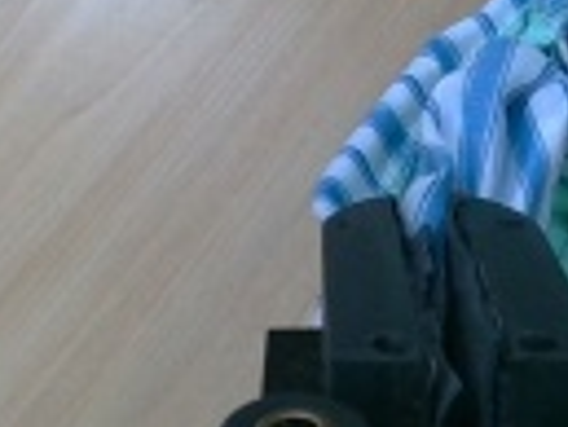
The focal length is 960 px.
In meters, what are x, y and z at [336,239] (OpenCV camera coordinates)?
(0.005, 0.003, 0.095)

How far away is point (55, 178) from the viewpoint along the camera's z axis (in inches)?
10.56

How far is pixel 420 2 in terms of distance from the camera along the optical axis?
26.6 cm

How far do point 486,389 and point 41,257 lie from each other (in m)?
0.194

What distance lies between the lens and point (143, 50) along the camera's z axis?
285 millimetres

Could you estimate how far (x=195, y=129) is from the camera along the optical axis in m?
0.264

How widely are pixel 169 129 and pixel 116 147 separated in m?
0.016

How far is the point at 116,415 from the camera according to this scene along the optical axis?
225 millimetres

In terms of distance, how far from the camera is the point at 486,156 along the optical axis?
0.102m

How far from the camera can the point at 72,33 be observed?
0.973 ft

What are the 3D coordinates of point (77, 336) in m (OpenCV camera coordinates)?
(-0.051, 0.031, 0.239)

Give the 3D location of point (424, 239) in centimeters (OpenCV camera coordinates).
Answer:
(1.5, 0.3, 9.9)

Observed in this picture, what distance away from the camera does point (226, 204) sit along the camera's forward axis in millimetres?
248

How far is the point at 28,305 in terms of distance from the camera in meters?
0.248

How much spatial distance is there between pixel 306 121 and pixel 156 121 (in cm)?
4.4

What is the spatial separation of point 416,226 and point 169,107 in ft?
0.590
